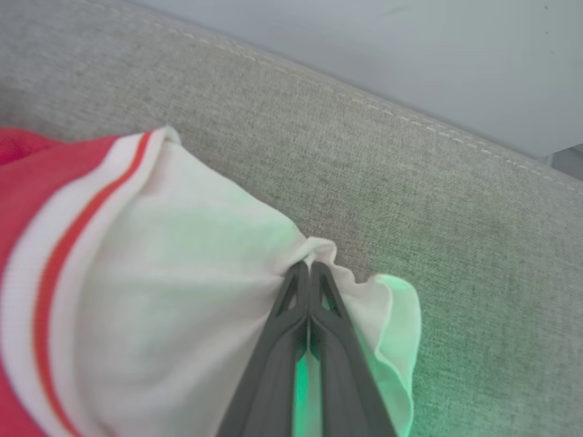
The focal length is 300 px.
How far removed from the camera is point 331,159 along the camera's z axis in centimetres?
12.8

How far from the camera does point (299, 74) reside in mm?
143

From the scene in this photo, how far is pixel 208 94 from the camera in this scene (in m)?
0.131

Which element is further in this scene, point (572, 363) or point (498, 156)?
point (498, 156)

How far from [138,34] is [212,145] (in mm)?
68

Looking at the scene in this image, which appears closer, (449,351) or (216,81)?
(449,351)

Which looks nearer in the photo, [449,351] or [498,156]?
[449,351]

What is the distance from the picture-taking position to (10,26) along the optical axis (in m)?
0.129

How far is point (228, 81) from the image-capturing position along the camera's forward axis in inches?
5.32

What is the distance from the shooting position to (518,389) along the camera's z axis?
10.9cm

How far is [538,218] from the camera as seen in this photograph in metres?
0.133

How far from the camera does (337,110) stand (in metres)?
0.139

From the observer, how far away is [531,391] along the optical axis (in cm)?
10.9

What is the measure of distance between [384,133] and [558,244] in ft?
0.308

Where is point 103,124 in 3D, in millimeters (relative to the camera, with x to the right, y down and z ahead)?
(-74, -37, 121)

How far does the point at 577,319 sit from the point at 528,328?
0.089 feet

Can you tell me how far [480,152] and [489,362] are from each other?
0.308ft

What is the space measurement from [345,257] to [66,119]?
12.3cm

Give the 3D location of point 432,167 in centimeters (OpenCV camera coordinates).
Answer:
(6.4, -2.3, 13.4)

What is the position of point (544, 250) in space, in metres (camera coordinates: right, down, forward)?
(0.113, 0.014, 0.128)

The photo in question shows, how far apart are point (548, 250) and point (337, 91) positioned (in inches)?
4.74
